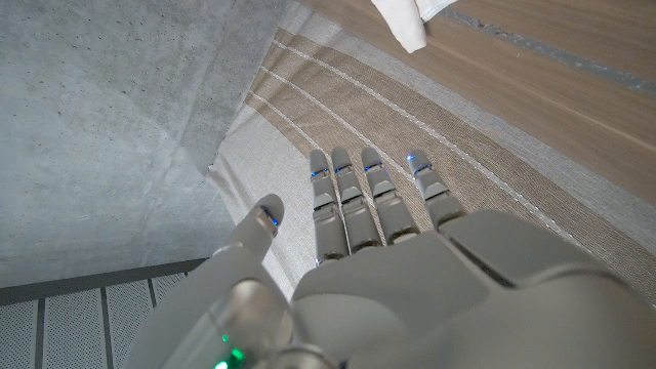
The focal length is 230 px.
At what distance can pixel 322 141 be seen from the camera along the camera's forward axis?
0.738 meters

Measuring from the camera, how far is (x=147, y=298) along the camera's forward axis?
1244 millimetres

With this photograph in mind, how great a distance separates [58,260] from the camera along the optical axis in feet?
3.407

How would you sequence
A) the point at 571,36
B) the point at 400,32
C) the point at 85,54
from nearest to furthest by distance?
the point at 571,36
the point at 400,32
the point at 85,54

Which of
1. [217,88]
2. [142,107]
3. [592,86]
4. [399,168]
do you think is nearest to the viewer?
[592,86]

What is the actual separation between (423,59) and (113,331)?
5.223ft

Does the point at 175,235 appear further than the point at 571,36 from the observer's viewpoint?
Yes

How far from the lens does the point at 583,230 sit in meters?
0.383

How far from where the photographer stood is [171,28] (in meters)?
0.772

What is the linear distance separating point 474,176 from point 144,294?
5.276ft

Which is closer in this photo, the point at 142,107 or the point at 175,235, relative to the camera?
the point at 142,107

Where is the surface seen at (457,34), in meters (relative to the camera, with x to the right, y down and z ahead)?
(0.189, -0.202, 0.320)

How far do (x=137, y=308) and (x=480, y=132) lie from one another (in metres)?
1.627

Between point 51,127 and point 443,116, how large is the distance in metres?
1.186

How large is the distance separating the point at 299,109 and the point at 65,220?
1.066m

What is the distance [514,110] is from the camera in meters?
0.393

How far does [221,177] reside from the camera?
110.0 cm

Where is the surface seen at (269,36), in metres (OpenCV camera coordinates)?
(-0.227, -0.596, 0.960)

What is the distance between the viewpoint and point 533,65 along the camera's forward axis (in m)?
0.265

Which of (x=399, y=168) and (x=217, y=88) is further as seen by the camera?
(x=217, y=88)

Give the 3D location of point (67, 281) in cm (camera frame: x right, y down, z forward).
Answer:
(-123.7, 40.4, 110.3)

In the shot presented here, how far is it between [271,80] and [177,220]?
2.942 feet

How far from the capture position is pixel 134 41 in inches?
29.03
